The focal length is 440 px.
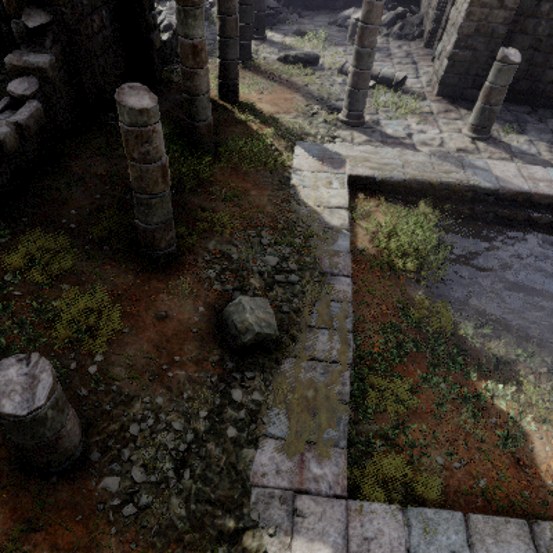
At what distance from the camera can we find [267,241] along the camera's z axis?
8.14 metres

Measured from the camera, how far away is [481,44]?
13.3 metres

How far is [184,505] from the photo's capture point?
479 centimetres

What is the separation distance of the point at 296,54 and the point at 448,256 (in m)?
10.5

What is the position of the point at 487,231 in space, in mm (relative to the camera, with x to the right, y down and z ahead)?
(4573, -969, 9896)

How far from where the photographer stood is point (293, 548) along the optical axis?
4.70 meters

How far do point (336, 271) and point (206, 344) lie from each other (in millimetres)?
2903

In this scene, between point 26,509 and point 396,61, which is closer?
point 26,509

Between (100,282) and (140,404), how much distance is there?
2.03 metres

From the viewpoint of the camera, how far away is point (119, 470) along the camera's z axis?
4.84 metres

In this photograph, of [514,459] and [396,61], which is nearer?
[514,459]

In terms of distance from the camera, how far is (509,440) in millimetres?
6111

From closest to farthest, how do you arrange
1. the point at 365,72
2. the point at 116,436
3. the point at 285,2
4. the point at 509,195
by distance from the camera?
the point at 116,436 → the point at 509,195 → the point at 365,72 → the point at 285,2

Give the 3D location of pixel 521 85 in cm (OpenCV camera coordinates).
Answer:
(758, -593, 1426)

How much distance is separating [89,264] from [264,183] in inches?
173

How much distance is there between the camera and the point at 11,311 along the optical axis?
5660 mm

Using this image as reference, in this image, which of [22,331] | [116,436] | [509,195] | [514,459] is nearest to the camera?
[116,436]

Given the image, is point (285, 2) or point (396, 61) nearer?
point (396, 61)

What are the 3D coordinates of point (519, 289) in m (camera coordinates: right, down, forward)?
(4.61, 0.26, 8.67)

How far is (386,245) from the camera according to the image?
8773 millimetres

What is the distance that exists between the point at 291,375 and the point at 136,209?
331 centimetres

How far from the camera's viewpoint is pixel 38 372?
12.9ft

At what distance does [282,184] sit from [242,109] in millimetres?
3364
